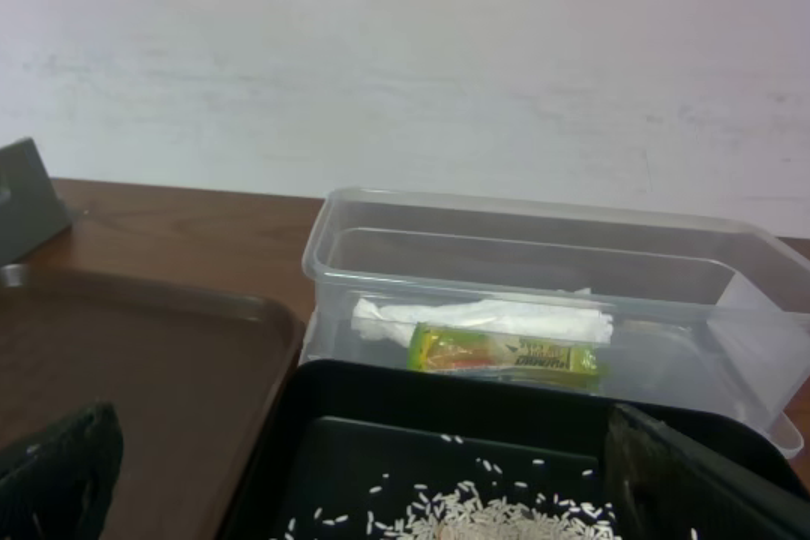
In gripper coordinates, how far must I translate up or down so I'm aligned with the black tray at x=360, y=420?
Down by 15 cm.
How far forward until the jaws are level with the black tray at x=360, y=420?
17 cm.
